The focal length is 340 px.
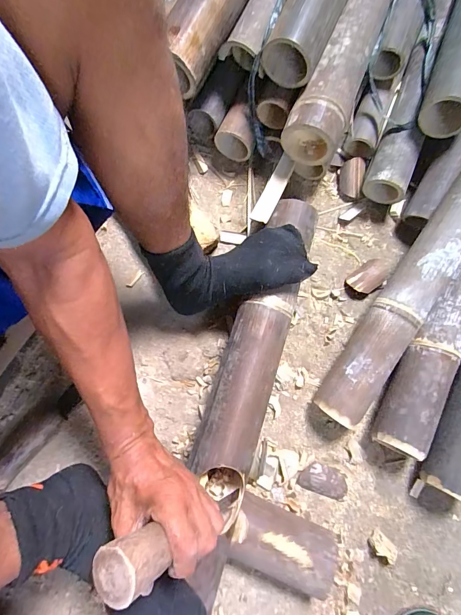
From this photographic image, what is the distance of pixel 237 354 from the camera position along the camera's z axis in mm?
467

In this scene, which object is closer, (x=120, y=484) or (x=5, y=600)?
(x=120, y=484)

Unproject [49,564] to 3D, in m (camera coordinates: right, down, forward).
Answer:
(-0.173, 0.247, 0.337)

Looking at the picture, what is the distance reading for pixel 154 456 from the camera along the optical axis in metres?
0.363

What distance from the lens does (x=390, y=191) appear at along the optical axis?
55.1 centimetres

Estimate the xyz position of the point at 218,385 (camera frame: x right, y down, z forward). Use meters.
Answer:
(-0.016, 0.105, 0.466)

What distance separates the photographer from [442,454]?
0.458m

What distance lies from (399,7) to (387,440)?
0.690m

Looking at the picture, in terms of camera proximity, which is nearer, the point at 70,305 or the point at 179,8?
the point at 70,305

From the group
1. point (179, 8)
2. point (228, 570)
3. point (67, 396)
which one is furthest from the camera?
point (67, 396)

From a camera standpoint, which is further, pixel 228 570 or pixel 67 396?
pixel 67 396

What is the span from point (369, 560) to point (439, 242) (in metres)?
0.454

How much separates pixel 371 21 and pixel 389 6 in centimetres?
6.1

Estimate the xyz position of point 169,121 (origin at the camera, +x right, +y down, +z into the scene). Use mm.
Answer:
(-56, -170, 308)

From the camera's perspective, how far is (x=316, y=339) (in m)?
0.559

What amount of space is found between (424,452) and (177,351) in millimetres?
377

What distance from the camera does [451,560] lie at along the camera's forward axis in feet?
1.576

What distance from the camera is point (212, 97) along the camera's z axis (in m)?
0.579

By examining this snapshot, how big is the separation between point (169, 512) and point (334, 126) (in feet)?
1.655

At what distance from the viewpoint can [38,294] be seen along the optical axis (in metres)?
0.305

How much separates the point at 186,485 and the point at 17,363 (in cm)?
38.0

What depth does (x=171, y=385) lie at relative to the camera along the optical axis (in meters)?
0.557

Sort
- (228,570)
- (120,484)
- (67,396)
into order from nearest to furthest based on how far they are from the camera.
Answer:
(120,484)
(228,570)
(67,396)
